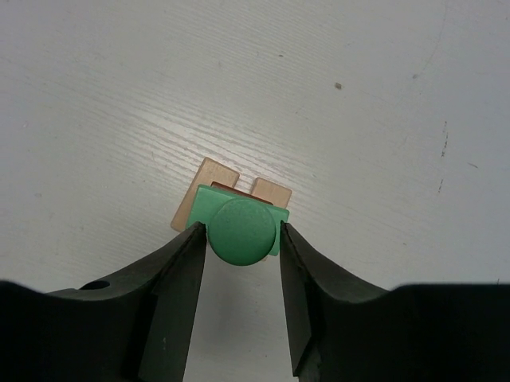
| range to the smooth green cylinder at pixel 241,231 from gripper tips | 1.4 cm |
